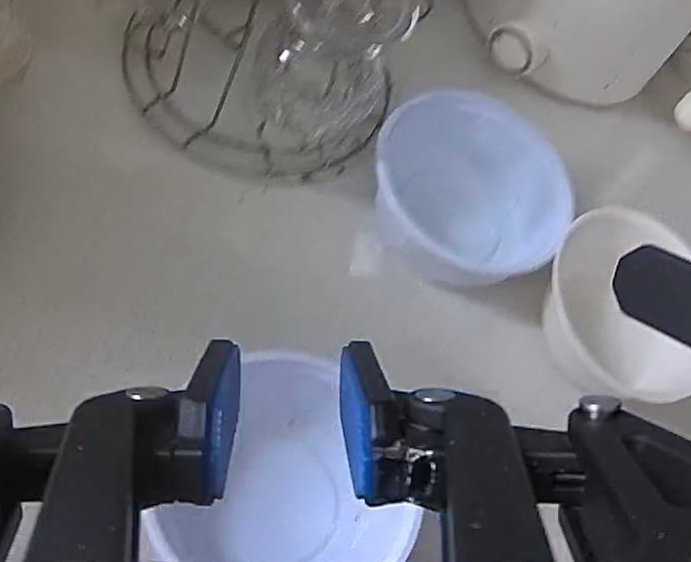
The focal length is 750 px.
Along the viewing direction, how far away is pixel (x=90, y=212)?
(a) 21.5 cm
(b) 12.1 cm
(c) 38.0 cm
c

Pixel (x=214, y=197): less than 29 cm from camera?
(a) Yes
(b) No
b

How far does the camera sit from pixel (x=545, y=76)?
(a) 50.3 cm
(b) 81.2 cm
a

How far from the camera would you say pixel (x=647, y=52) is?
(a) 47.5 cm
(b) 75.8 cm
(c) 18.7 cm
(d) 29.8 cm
a

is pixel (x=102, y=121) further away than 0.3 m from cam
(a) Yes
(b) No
a

